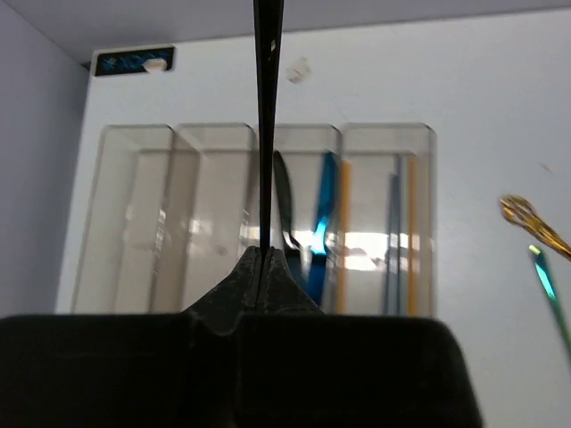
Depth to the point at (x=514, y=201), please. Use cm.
About 32.6cm.
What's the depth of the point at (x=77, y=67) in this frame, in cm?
About 47.5cm.
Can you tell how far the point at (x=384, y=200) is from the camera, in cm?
About 34.8cm.
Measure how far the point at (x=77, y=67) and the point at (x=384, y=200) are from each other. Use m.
About 0.444m.
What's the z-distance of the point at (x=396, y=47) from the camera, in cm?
About 37.7cm.
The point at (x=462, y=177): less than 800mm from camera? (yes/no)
Yes.
